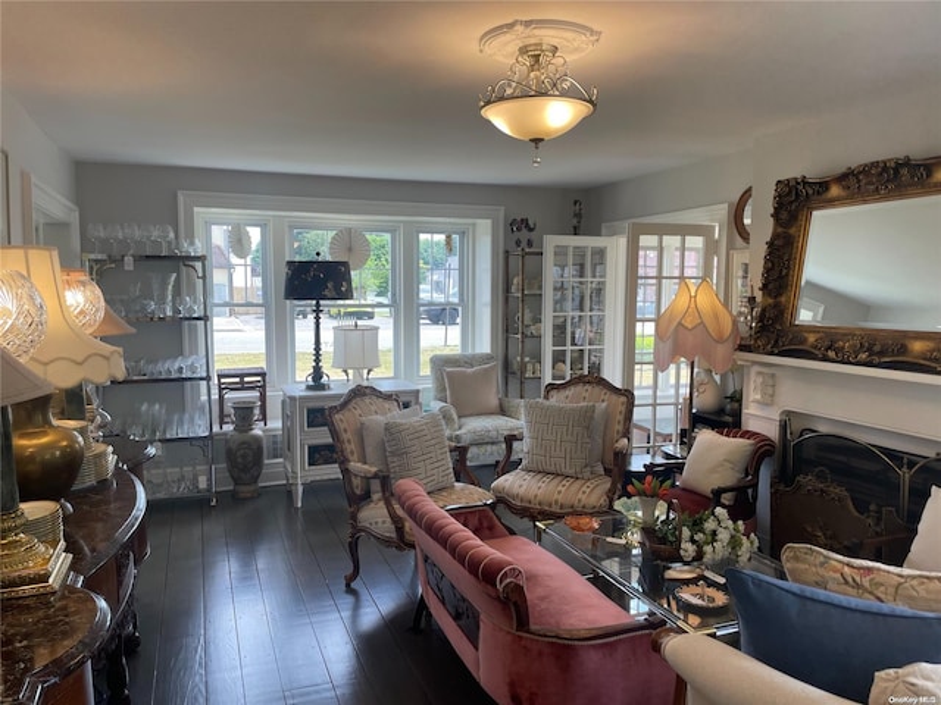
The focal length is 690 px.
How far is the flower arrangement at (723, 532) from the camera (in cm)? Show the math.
Opposite edges: (678, 538), (757, 539)
Actual span ≈ 30.6 cm
Span in pixels = √((757 − 678)² + (539 − 538)²) = 79 px
Depth = focal length × actual span / span in pixels = 690 × 30.6 / 79 = 267.3 cm
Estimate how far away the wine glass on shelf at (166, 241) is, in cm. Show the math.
Opposite edges: (163, 224), (167, 255)
Actual span ≈ 22.3 cm
Span in pixels = √((167 − 163)² + (255 − 224)²) = 31 px
Depth = focal length × actual span / span in pixels = 690 × 22.3 / 31 = 496.4 cm
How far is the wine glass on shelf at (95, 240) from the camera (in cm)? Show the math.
Opposite edges: (95, 223), (95, 253)
Actual span ≈ 20.7 cm
Span in pixels = 253 − 223 = 30 px
Depth = focal length × actual span / span in pixels = 690 × 20.7 / 30 = 476.1 cm
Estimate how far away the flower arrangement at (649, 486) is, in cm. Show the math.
Opposite edges: (626, 485), (671, 487)
Actual span ≈ 19.6 cm
Span in pixels = √((671 − 626)² + (487 − 485)²) = 45 px
Depth = focal length × actual span / span in pixels = 690 × 19.6 / 45 = 300.5 cm
